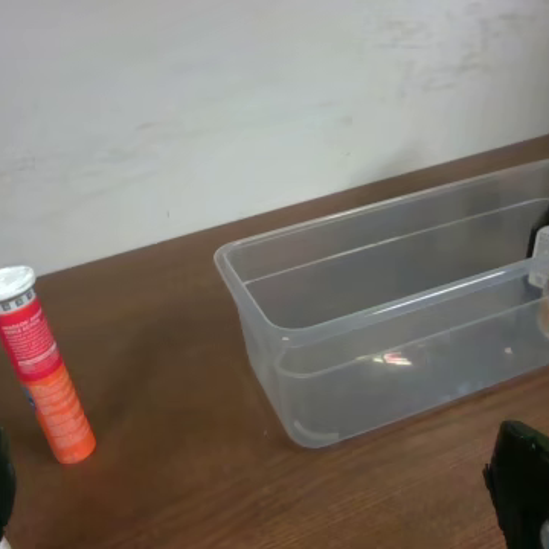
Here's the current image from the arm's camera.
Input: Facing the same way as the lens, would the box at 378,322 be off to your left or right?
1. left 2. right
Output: 2
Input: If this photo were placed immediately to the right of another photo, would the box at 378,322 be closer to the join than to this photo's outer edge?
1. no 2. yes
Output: 1
